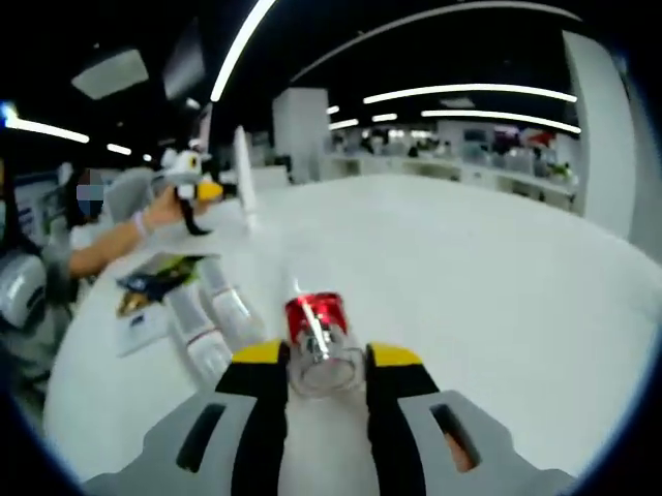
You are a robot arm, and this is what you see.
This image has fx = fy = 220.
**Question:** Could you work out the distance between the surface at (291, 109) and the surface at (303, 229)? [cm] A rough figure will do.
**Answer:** 450 centimetres

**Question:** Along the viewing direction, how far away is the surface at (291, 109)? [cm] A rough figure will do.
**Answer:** 381 centimetres

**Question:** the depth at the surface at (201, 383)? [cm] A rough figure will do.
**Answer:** 11 centimetres

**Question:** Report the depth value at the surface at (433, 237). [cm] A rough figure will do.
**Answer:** 30 centimetres

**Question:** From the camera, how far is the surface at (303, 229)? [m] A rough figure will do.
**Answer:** 0.37 metres

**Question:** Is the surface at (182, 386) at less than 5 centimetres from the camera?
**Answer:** no

